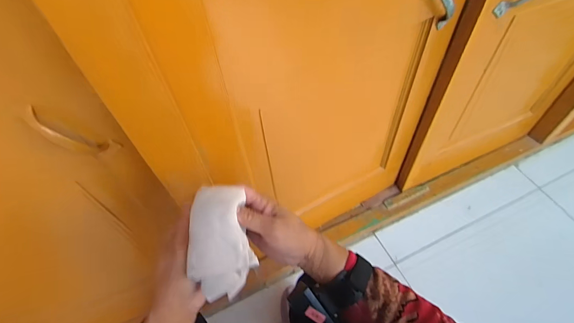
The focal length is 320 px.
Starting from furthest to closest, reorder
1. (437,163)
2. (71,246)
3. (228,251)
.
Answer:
(437,163)
(71,246)
(228,251)

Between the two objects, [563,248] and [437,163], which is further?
[563,248]

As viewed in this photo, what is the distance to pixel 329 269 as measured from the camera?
37.6 centimetres

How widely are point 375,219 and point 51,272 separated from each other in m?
0.992

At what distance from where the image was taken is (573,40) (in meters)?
0.932

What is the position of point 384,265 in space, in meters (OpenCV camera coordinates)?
(0.322, 0.346, 1.046)

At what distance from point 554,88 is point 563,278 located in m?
0.736

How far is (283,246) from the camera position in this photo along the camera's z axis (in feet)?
1.177

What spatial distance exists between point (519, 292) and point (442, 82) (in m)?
1.186

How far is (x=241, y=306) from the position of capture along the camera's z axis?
3.207ft

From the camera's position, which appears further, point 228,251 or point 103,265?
point 103,265

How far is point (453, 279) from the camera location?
1.587m

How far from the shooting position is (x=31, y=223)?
2.678 ft

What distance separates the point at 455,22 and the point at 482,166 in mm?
727

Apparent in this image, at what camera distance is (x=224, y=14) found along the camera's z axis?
725 millimetres

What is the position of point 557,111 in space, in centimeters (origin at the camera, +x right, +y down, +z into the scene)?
(97.3, -18.0, 114.9)

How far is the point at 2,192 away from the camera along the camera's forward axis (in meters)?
0.758

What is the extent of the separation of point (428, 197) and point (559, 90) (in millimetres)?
563

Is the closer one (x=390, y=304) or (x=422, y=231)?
(x=390, y=304)

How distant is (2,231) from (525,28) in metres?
1.558

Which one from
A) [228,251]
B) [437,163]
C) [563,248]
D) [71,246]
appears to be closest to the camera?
[228,251]

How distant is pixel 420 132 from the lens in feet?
3.043

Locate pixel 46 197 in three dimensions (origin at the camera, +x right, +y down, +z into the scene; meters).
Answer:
(-0.642, 0.096, 0.836)
